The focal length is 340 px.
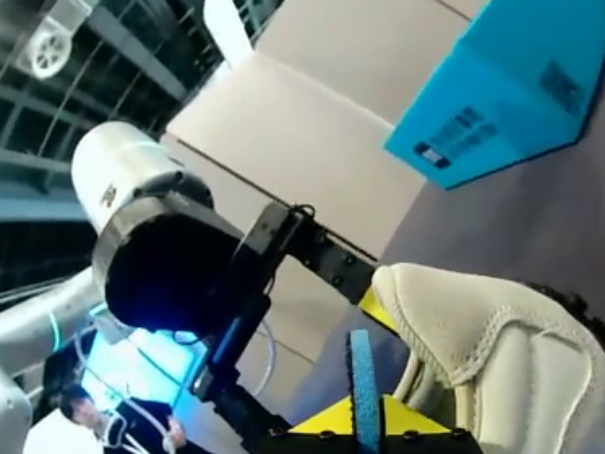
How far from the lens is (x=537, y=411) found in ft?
0.21

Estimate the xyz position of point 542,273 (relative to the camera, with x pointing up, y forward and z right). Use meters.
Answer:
(-0.029, 0.195, 0.167)

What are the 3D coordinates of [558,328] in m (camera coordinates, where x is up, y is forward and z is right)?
(-0.027, 0.073, 0.071)

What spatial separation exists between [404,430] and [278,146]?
65.21 inches

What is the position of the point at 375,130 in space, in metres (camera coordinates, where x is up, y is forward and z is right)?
(0.536, 1.794, 0.381)

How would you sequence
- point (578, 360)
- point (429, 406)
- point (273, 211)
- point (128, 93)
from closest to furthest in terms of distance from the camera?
1. point (578, 360)
2. point (429, 406)
3. point (273, 211)
4. point (128, 93)

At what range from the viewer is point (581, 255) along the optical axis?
16.2 centimetres

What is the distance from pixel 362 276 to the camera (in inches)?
6.39

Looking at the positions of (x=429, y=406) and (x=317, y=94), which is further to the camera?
(x=317, y=94)

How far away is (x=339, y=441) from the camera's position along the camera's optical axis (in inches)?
2.89

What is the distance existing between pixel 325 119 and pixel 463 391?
1.80m

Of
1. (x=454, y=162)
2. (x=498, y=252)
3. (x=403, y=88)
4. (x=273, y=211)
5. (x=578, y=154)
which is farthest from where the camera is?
(x=403, y=88)

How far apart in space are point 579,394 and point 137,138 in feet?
1.16

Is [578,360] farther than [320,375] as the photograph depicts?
No

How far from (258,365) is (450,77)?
187.1 cm

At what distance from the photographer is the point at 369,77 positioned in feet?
5.79

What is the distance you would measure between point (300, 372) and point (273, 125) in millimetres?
1398

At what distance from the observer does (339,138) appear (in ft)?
5.69

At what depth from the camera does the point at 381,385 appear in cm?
35.3

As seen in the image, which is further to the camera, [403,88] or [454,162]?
[403,88]

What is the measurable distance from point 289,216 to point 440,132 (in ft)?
1.01

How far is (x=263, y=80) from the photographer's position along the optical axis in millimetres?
1796

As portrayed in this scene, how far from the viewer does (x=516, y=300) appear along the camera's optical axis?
80 mm
